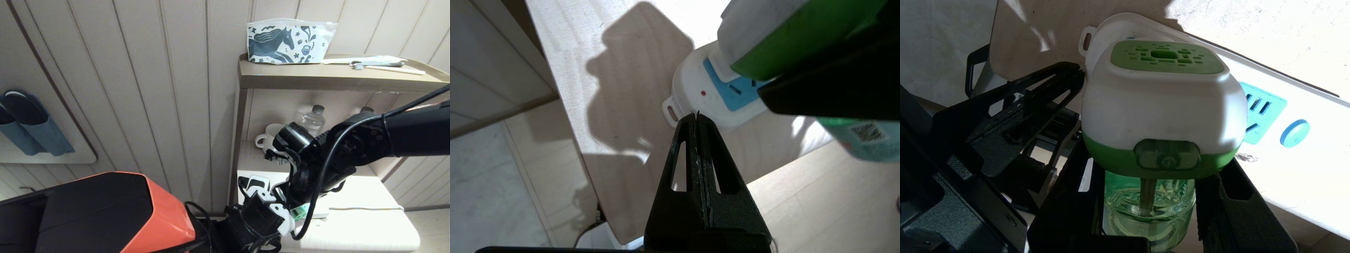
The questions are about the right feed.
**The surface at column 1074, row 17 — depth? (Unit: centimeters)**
It's roughly 15.3cm from the lens.

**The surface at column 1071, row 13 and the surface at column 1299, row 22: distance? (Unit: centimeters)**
Close to 13.8cm.

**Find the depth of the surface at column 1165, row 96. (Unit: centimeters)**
Roughly 7.0cm from the viewpoint.

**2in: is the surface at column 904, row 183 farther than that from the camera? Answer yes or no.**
yes

